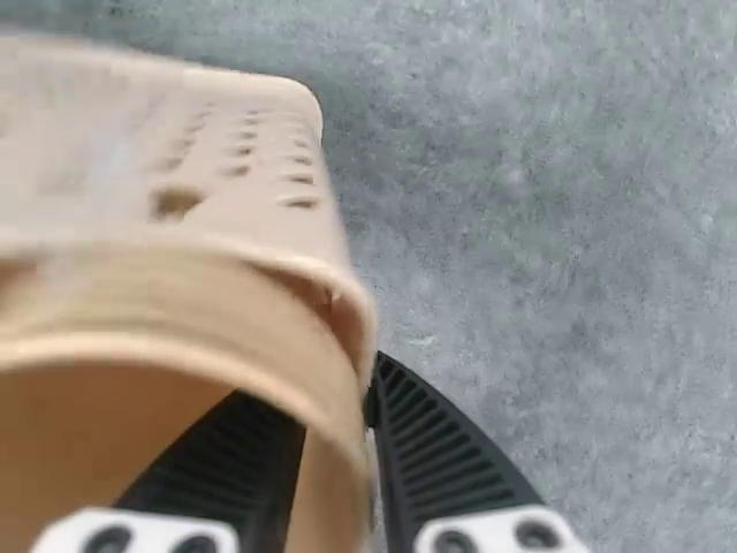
nearer of point (431, 400) and point (531, 60)	point (431, 400)
measured depth of point (712, 213)	27.5 cm
point (377, 410) z distance from camera	10.7 cm
